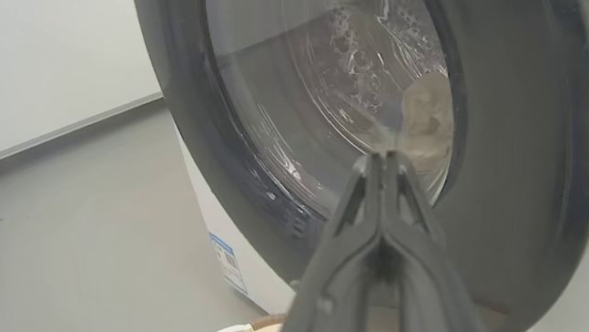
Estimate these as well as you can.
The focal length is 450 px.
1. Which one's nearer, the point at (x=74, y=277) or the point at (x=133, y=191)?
point at (x=74, y=277)
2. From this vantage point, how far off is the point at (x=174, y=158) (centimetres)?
123.7
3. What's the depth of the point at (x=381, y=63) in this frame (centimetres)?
36.6
